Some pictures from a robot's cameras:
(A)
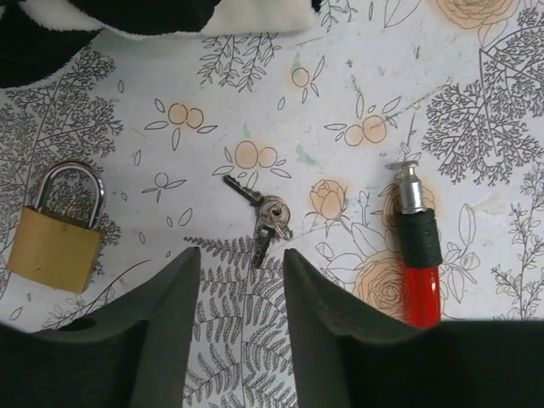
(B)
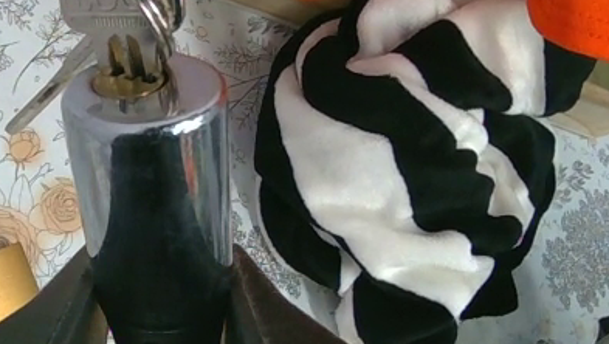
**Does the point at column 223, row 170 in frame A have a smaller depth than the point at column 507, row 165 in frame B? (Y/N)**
Y

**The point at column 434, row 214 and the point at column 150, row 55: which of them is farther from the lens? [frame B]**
The point at column 434, row 214

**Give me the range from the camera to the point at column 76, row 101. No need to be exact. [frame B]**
~0.09 metres

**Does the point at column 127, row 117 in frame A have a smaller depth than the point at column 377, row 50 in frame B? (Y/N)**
Y

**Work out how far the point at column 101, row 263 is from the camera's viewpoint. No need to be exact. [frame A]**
~0.17 metres

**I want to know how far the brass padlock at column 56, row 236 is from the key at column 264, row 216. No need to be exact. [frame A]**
~0.10 metres

